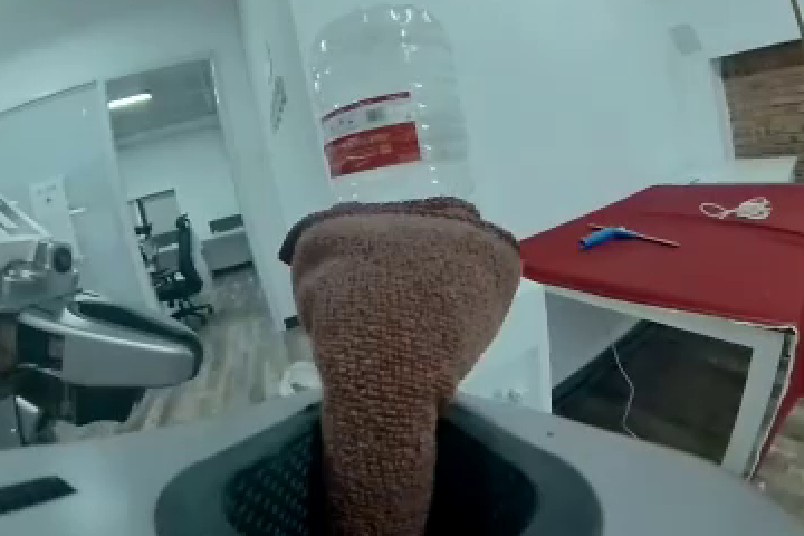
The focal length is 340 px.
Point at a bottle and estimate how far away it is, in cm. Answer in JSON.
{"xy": [385, 65], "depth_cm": 44.6}
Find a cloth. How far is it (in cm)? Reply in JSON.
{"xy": [405, 291], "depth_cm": 7.8}
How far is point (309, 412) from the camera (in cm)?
8.1
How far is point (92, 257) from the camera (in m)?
2.161
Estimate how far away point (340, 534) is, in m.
0.069
